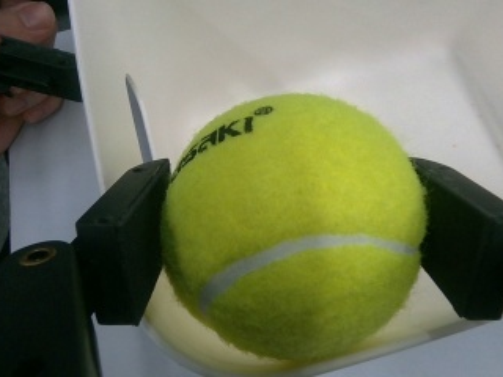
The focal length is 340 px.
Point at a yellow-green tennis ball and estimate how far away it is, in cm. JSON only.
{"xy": [296, 215], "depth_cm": 6.9}
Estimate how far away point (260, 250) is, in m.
0.069
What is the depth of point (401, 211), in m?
0.076
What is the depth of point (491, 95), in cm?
25.5
